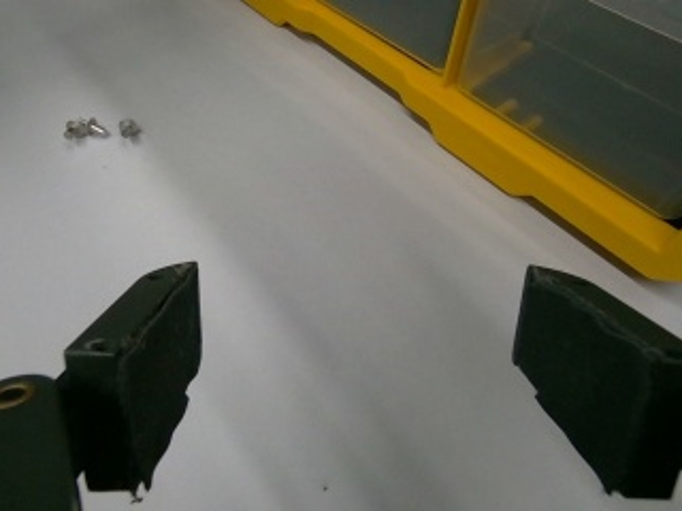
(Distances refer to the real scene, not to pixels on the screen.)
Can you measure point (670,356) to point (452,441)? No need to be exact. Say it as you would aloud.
four inches
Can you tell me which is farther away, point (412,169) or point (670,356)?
point (412,169)
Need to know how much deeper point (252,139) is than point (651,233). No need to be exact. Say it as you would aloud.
two inches
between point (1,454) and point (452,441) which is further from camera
point (452,441)
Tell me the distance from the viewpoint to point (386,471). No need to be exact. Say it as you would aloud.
six inches
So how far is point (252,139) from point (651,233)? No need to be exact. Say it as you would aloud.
seven inches
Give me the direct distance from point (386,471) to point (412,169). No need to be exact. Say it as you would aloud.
six inches
